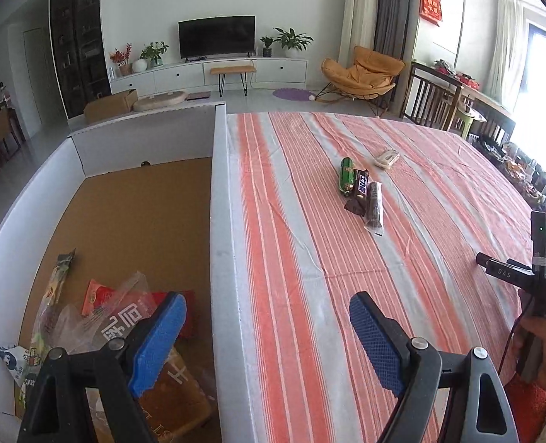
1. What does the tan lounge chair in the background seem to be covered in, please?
It seems to be covered in leather or a leather-like material.
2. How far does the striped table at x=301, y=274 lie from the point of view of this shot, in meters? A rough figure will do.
0.26
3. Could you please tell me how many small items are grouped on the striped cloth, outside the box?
There are four small items grouped on the striped cloth.
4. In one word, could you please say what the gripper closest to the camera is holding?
Nothing
